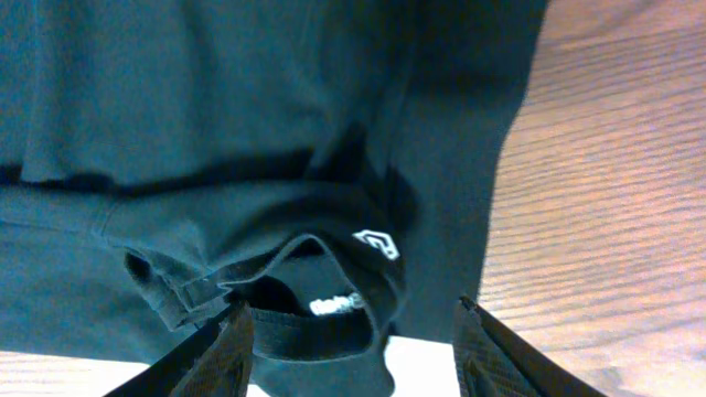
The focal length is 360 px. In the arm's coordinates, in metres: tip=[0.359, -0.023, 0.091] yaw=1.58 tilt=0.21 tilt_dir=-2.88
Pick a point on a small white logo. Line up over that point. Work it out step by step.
Small white logo: pixel (376, 238)
Going straight down, the gripper lands at: (357, 251)
Error right in the image ≈ 0.008 m
Error up in the image ≈ 0.005 m
Image right, in the arm's axes = (cos(yaw), sin(yaw)) = (cos(1.58), sin(1.58)) = (-0.009, 1.000)
Image up, in the arm's axes = (-sin(yaw), cos(yaw)) = (-1.000, -0.009)
Move = error right · image right + error up · image up = 0.008 · (-0.009, 1.000) + 0.005 · (-1.000, -0.009) = (-0.005, 0.008) m
New position = tip + move = (0.359, -0.023) + (-0.005, 0.008) = (0.354, -0.015) m
Length of the move = √((-0.005)² + 0.008²) = 0.009 m
Lined up before the move (within 0.02 m)? 0.009 < 0.02, so yes
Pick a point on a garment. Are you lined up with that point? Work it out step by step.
Garment: pixel (210, 117)
Going straight down, the gripper lands at: (357, 251)
Error right in the image ≈ -0.077 m
Error up in the image ≈ 0.054 m
Image right, in the arm's axes = (cos(yaw), sin(yaw)) = (cos(1.58), sin(1.58)) = (-0.009, 1.000)
Image up, in the arm's axes = (-sin(yaw), cos(yaw)) = (-1.000, -0.009)
Move = error right · image right + error up · image up = -0.077 · (-0.009, 1.000) + 0.054 · (-1.000, -0.009) = (-0.053, -0.077) m
New position = tip + move = (0.359, -0.023) + (-0.053, -0.077) = (0.306, -0.100) m
Length of the move = √((-0.053)² + (-0.077)²) = 0.093 m
Lined up (within 0.02 m)? 0.093 ≥ 0.02, so no
